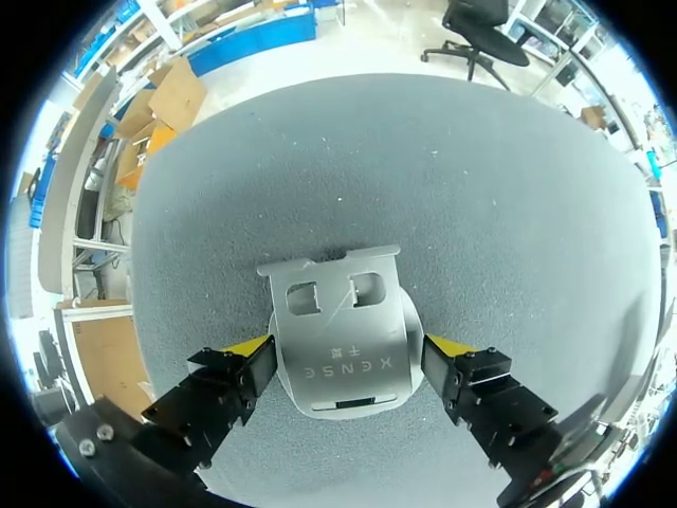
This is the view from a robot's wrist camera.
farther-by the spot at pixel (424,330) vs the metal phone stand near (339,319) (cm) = 2.0
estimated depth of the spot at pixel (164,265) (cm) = 12.4
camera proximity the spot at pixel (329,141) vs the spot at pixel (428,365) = spot at pixel (428,365)
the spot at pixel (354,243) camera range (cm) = 12.3
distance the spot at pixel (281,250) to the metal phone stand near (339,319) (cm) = 5.3
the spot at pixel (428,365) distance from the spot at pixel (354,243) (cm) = 7.5
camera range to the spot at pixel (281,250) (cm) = 12.3
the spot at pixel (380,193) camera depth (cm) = 12.6
